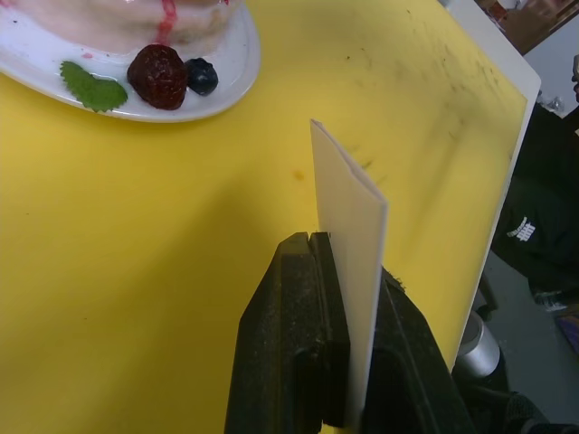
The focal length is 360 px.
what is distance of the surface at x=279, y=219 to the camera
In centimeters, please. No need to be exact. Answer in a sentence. The surface at x=279, y=219 is at a depth of 14cm.
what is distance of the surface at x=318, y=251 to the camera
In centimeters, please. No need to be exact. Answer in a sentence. The surface at x=318, y=251 is at a depth of 8cm.
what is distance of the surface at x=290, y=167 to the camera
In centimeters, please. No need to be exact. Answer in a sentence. The surface at x=290, y=167 is at a depth of 16cm.
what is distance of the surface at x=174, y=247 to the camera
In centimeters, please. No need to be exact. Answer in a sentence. The surface at x=174, y=247 is at a depth of 11cm.
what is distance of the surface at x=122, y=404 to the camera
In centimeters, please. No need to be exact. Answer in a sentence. The surface at x=122, y=404 is at a depth of 9cm.
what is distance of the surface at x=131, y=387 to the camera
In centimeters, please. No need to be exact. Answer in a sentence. The surface at x=131, y=387 is at a depth of 9cm.
